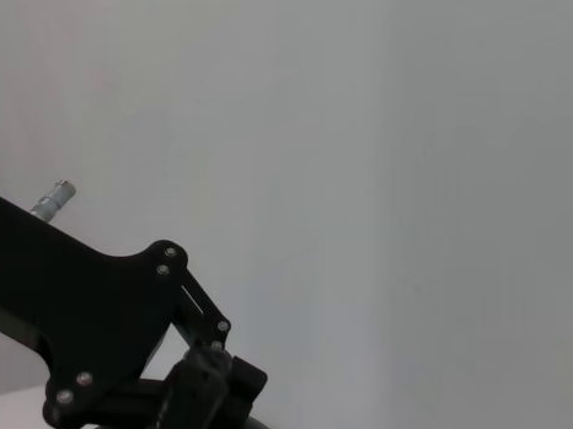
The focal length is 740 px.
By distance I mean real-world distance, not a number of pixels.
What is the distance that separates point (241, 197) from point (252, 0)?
0.538ft

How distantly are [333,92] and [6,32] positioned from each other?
54.5cm

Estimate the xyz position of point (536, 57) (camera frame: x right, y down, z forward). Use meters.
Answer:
(0.147, -0.092, 0.431)

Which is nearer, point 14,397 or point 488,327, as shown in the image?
point 488,327

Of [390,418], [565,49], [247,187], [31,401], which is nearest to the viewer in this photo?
[565,49]

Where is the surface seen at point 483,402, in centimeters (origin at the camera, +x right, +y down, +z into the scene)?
(13.0, 12.4, 48.8)

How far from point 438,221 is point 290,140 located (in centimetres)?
15.1

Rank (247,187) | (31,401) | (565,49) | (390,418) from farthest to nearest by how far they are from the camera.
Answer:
(31,401) → (247,187) → (390,418) → (565,49)

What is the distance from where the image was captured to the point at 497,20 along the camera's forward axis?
448 millimetres

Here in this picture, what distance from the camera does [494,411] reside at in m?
0.48

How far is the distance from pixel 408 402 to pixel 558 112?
23.5 cm

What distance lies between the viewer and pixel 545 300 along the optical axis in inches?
17.58

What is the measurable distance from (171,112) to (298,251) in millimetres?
199

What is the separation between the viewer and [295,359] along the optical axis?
2.039ft

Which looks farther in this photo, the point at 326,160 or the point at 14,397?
the point at 14,397

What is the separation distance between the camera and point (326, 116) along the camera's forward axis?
0.56 metres

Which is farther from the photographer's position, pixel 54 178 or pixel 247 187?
pixel 54 178

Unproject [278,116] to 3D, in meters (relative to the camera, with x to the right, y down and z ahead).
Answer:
(-0.006, -0.079, 0.599)

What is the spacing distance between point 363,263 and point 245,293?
0.15 metres

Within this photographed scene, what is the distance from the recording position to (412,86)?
499 mm

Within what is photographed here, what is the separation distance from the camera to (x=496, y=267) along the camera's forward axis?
0.47 m

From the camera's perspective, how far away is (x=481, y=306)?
48.1 cm

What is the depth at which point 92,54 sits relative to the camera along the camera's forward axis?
0.79m
